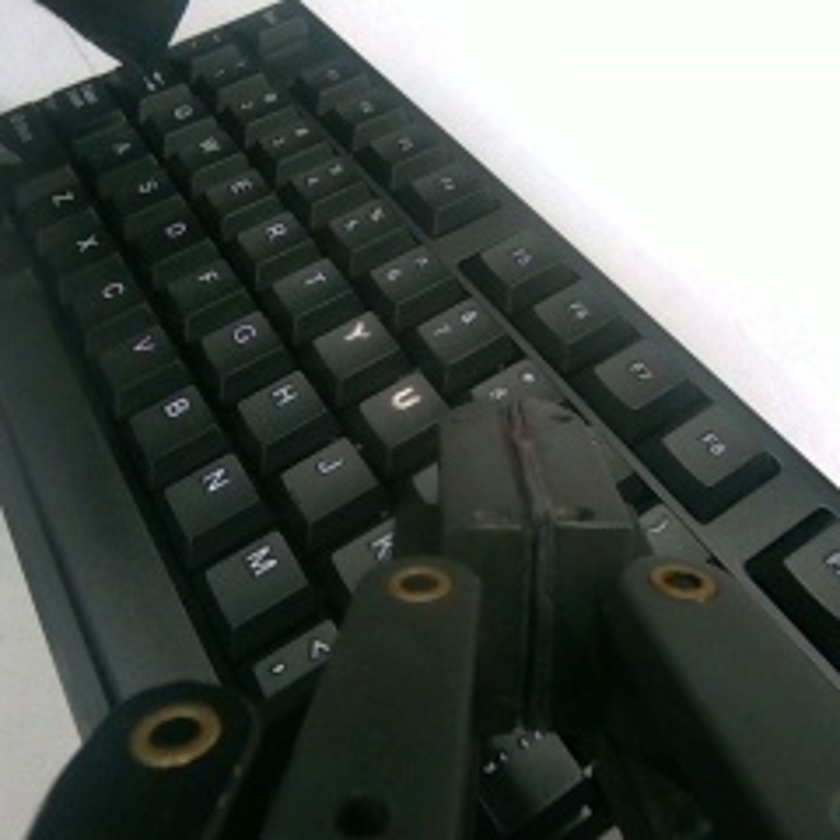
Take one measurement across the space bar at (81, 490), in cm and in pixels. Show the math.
Real size ≈ 1.6 cm
Endpoints: (39, 509), (119, 474)
Size in pixels = √((119 − 39)² + (509 − 474)²) = 87 px
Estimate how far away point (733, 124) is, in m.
0.219
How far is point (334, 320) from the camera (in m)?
0.160
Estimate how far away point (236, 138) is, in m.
0.199
